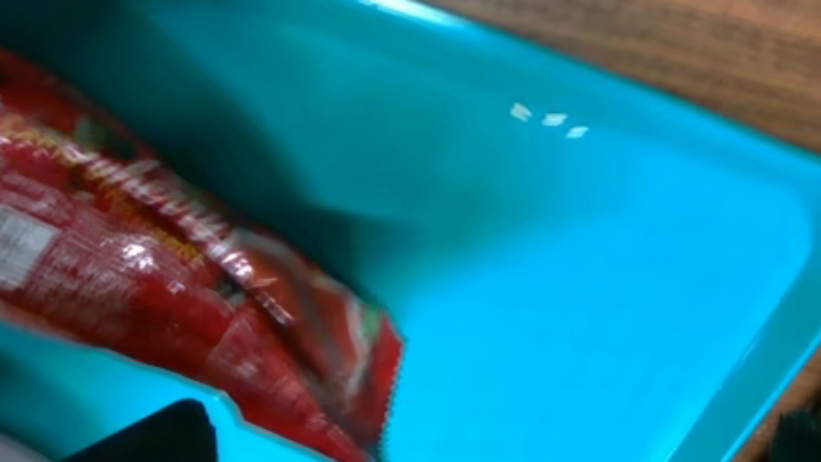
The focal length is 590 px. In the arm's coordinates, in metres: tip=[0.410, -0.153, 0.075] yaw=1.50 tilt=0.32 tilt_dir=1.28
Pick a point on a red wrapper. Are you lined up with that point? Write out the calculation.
Red wrapper: at (63, 225)
Going straight down, the gripper lands at: (404, 213)
Gap right in the image ≈ -0.065 m
Gap up in the image ≈ 0.025 m (as if seen from straight overhead; perspective puts the point's pixel below the landing spot)
Image right, in the arm's axes = (cos(yaw), sin(yaw)) = (cos(1.50), sin(1.50)) = (0.071, 0.997)
Image up, in the arm's axes = (-sin(yaw), cos(yaw)) = (-0.997, 0.071)
Move = gap right × image right + gap up × image up = -0.065 × (0.071, 0.997) + 0.025 × (-0.997, 0.071) = (-0.030, -0.063) m
Goal = tip + move = (0.410, -0.153) + (-0.030, -0.063) = (0.380, -0.216) m
Length of the move = √((-0.030)² + (-0.063)²) = 0.070 m
Lined up (within 0.02 m)? 0.070 ≥ 0.02, so no
